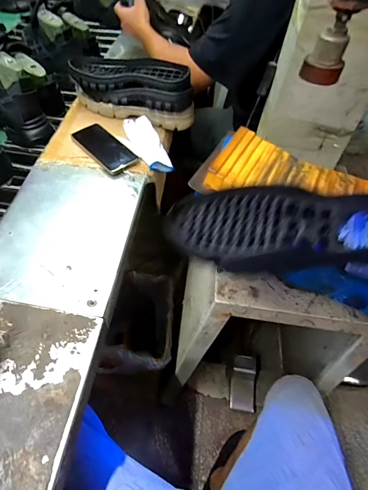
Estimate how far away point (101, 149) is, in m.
0.703
